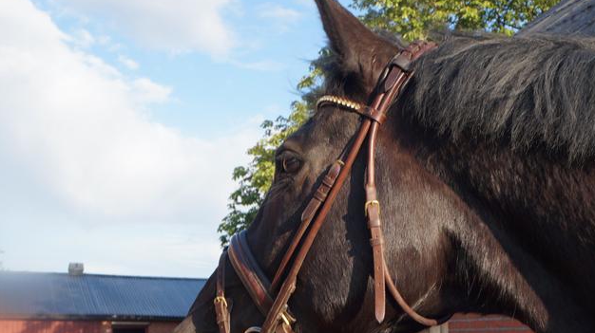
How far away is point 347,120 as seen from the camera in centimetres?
193

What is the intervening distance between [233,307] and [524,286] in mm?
714

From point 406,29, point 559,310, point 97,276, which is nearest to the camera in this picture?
point 559,310

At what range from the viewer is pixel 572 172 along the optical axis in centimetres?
166

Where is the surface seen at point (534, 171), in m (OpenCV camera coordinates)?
(0.52, 0.01, 1.70)

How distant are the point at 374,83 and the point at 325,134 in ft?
0.56

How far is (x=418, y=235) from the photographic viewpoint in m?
1.79

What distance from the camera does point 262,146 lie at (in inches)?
841

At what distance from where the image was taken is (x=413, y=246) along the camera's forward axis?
178cm

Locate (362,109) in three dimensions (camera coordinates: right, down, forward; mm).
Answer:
(155, -134, 1881)

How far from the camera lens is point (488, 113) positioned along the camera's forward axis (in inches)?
68.6

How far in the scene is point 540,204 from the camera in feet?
5.54

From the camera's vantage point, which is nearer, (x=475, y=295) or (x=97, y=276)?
(x=475, y=295)

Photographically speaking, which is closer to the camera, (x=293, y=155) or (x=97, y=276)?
(x=293, y=155)

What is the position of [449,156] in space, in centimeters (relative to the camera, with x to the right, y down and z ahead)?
(35, -2, 181)

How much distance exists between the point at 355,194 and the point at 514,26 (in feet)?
73.7

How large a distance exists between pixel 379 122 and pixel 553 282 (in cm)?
54

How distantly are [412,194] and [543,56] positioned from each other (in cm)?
43

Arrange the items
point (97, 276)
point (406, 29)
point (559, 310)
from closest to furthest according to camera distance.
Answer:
point (559, 310) → point (406, 29) → point (97, 276)

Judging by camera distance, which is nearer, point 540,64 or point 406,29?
point 540,64

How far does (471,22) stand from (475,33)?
813 inches

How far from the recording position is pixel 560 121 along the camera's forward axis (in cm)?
166

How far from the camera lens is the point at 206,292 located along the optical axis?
2.08 m
